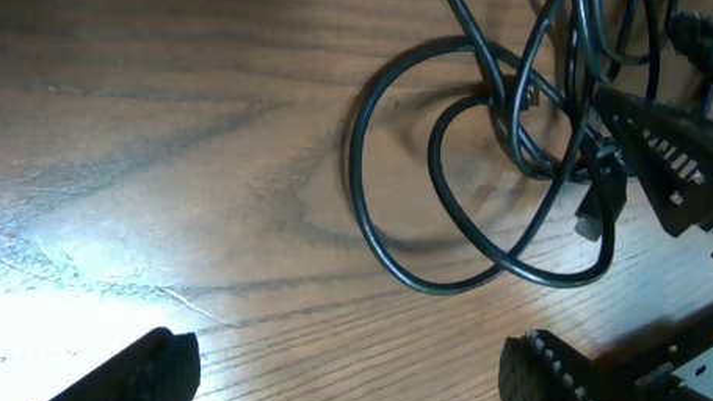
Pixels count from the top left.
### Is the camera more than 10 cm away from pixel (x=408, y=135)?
Yes

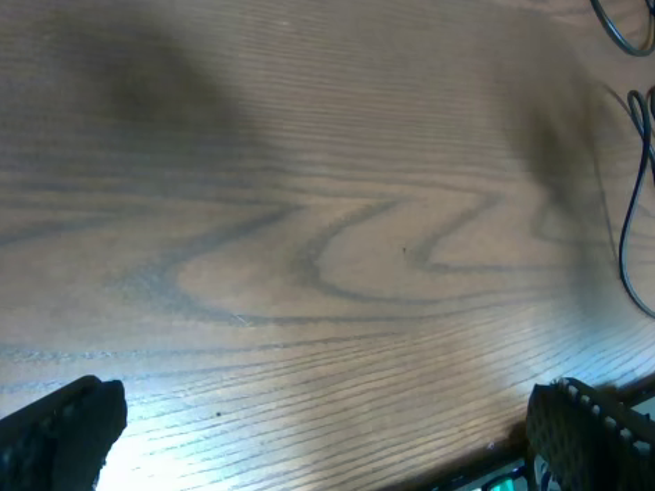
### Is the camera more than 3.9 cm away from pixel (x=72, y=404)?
Yes

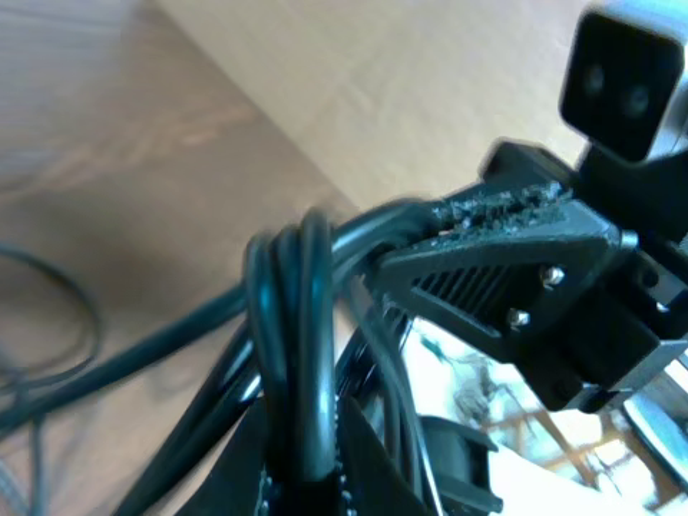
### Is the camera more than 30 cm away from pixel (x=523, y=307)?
No

